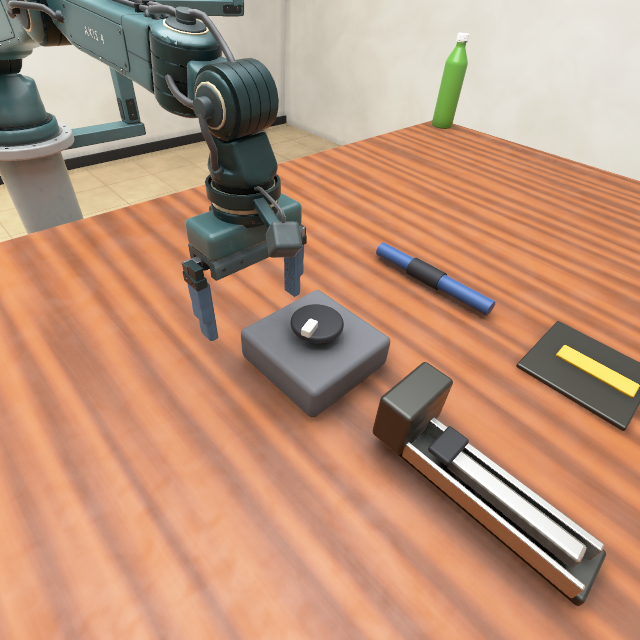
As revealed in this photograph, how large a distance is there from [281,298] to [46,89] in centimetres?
284.9

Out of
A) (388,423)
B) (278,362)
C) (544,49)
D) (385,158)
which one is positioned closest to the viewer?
(388,423)

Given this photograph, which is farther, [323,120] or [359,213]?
[323,120]

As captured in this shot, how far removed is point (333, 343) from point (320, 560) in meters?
0.23

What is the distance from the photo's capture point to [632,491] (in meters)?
0.44

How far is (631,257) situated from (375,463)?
0.72 m

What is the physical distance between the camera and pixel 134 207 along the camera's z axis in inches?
33.21

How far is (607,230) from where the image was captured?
0.90 m

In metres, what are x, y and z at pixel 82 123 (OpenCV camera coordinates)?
(-1.586, -1.312, 2.775)

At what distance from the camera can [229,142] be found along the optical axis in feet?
1.13

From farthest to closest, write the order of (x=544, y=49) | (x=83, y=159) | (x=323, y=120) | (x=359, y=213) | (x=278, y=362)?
(x=323, y=120) → (x=83, y=159) → (x=544, y=49) → (x=359, y=213) → (x=278, y=362)

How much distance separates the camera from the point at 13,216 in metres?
2.33

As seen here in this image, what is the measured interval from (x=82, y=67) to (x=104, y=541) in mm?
3154

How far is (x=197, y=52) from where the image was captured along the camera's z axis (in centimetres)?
32.7

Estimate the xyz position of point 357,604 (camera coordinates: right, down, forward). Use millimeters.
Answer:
(32, 239, 350)

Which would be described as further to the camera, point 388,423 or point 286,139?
point 286,139

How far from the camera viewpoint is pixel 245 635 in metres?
0.33

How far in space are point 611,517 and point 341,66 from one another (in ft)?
11.58

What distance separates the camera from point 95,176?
9.143 feet

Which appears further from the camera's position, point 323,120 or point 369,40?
point 323,120

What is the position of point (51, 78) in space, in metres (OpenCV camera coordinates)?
(-1.640, -1.475, 2.539)

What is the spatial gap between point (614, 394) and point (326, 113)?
3.52m

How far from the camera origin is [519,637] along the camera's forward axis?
34.0cm
